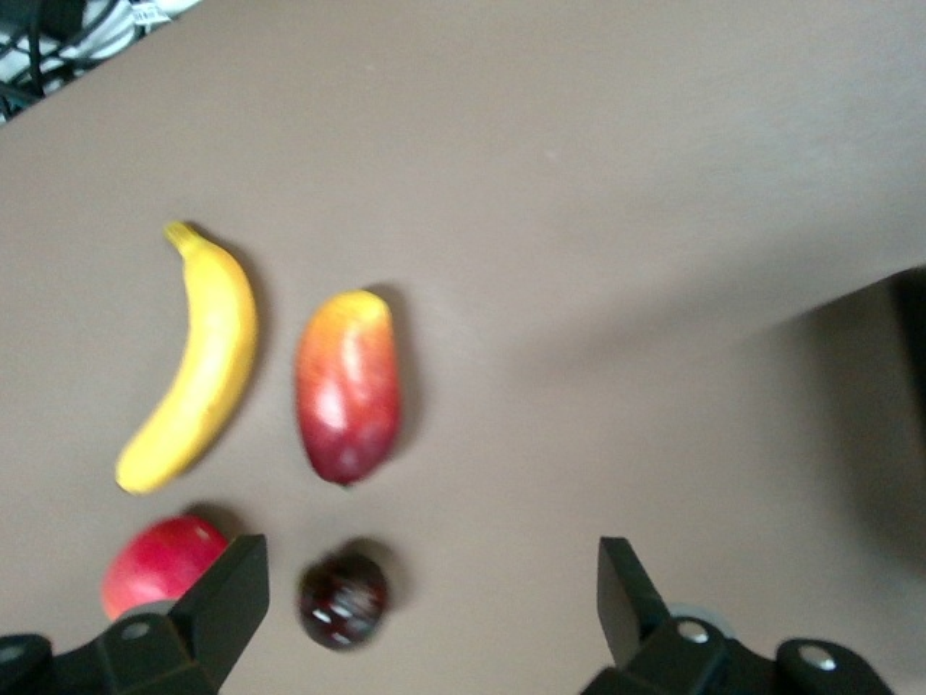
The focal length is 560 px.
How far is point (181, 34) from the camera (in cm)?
36.7
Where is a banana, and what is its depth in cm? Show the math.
Position in the image: (200, 398)
Edge pixels: (171, 478), (219, 246)
Apparent span = sqrt((219 - 171)^2 + (478 - 246)^2) = 237 px
Physical span: about 16.2 cm
Distance = focal length * physical span / apparent span = 560 * 16.2 / 237 = 38.3 cm
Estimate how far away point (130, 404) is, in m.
0.41
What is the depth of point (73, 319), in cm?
40.5
